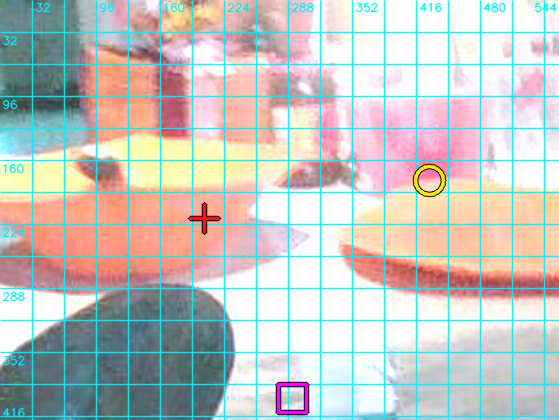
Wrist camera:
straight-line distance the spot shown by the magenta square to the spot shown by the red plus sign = 4.8 inches
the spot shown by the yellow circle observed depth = 24.4 inches
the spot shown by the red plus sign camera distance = 16.6 inches
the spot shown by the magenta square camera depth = 13.1 inches
